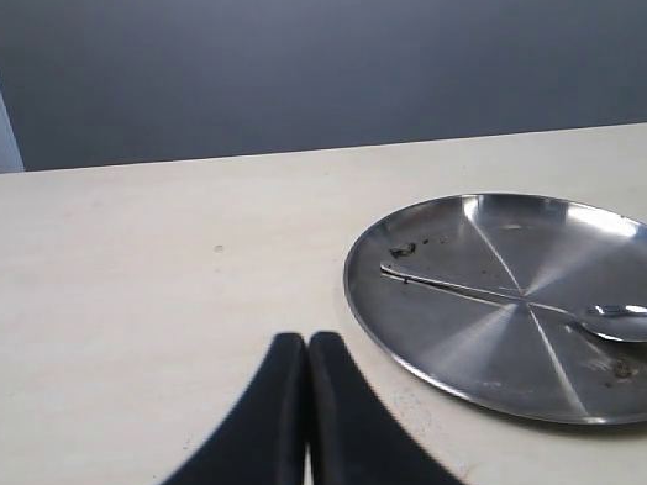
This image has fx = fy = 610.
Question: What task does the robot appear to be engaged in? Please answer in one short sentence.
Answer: The robot appears to be handling tableware on a table, although the gripper is not holding anything yet.

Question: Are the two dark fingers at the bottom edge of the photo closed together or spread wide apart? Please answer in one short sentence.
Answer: The two dark fingers are nearly closed, with only a narrow gap between them.

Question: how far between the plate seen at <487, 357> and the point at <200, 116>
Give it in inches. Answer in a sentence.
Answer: A string stretched from the plate seen at <487, 357> to the point at <200, 116> would measure 29.1 inches.

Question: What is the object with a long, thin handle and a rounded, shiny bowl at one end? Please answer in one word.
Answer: Spoon

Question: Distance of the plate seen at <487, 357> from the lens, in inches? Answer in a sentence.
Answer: Seen from the camera, the plate seen at <487, 357> lies at a depth of 15.7 inches.

